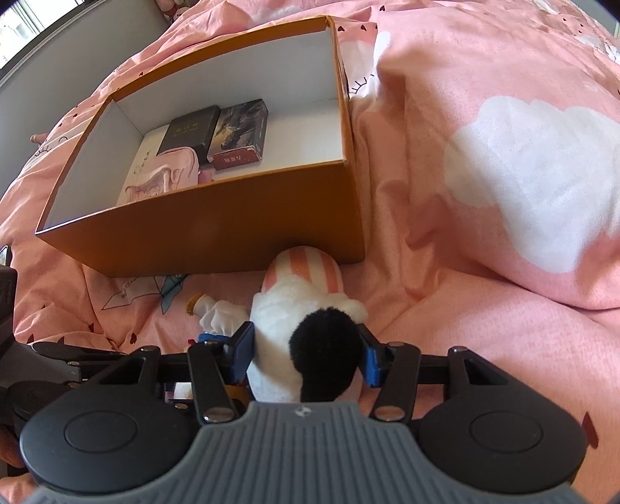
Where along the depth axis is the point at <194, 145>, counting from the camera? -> 29.1 cm
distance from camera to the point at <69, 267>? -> 27.1 cm
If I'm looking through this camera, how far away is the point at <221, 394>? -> 6.4 cm
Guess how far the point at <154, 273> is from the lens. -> 26.7 cm
